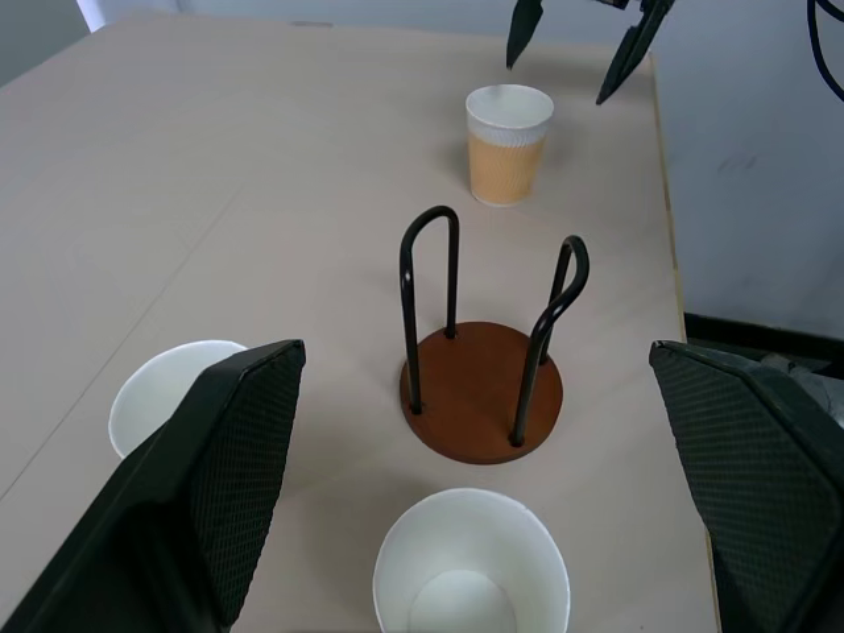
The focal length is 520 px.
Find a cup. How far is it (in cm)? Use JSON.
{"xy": [467, 563], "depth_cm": 25.9}
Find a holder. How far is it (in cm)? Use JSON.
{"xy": [491, 408], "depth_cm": 32.1}
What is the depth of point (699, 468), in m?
0.09
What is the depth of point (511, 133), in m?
0.41
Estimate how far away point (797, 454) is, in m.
0.06
